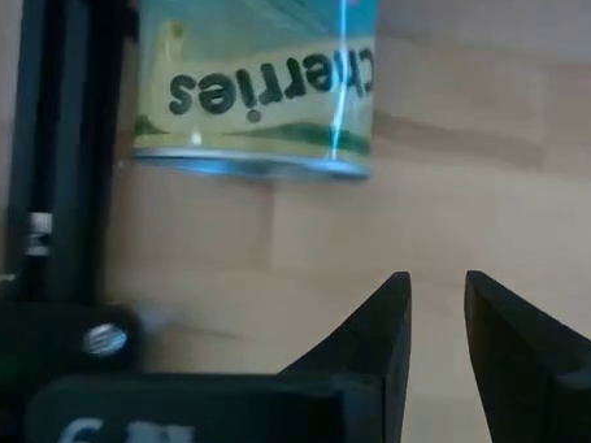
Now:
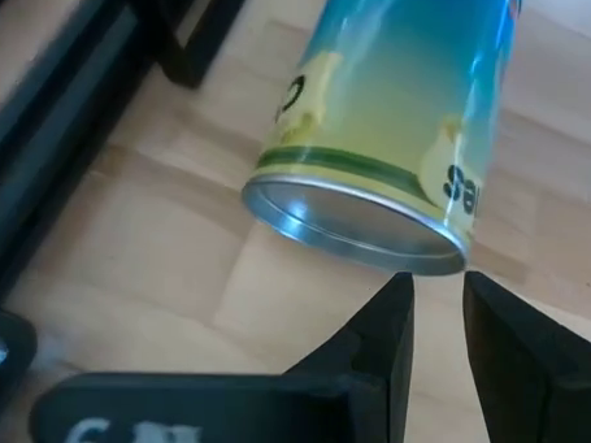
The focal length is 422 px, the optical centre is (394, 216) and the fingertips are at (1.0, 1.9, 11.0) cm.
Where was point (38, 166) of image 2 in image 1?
[73, 175]
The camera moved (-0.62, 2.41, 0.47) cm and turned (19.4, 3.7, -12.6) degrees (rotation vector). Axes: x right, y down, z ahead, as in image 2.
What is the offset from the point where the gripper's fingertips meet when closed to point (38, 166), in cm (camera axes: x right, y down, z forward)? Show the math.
Match in image 1: (73, 175)
Lens distortion: small
Without the rotation = (73, 175) rotated by (-19.4, -3.7, 12.6) degrees = (31, 243)
Shift in y = 243 - 166 = 77 px
Pixels from centre = 243 - 216 = 27 px
Depth = (focal length * move down - pixels from centre * move ahead) / shift = (422 * 2.41 - 27 * 0.47) / 77 = (1017.02 - 12.69) / 77 = 1004.33 / 77 = 13.0 cm
Right of the camera ≈ -11.1 cm
Down from the camera ≈ -1.6 cm
From the fingertips = (right, down, depth) - fingertips = (-11.1, -1.6, 13.0) - (1.0, 1.9, 11.0) = (-12.1, -3.5, 2.0) cm
Is that point where the fingertips would close? no
